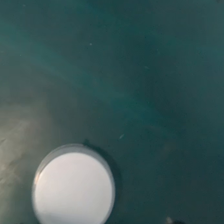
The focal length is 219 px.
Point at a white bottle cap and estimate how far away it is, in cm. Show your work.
Location: (73, 190)
Edge pixels: (31, 192), (115, 192)
Apparent size = 115 − 31 = 84 px
Physical size ≈ 4.1 cm
Depth = focal length × physical size / apparent size = 219 × 4.1 / 84 = 10.7 cm
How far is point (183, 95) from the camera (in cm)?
12.3
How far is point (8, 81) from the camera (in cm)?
11.4
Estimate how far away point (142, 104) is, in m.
0.12
